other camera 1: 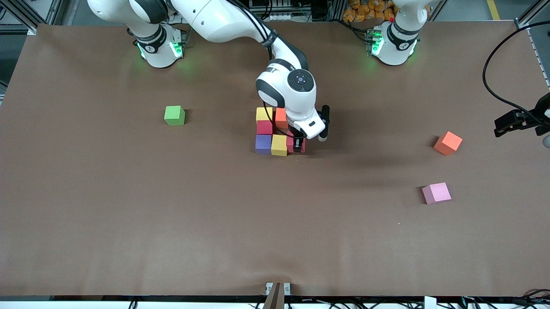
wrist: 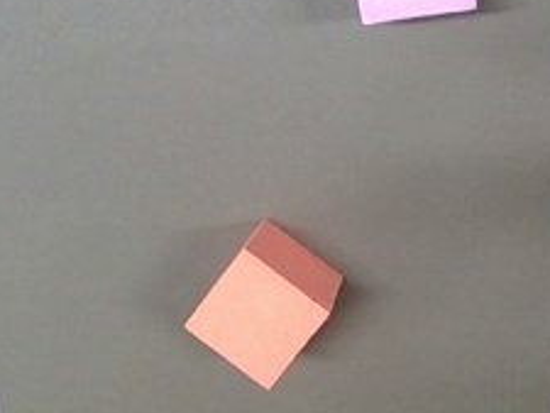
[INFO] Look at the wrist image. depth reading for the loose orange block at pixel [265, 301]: 0.520 m
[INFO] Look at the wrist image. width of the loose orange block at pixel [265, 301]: 0.063 m
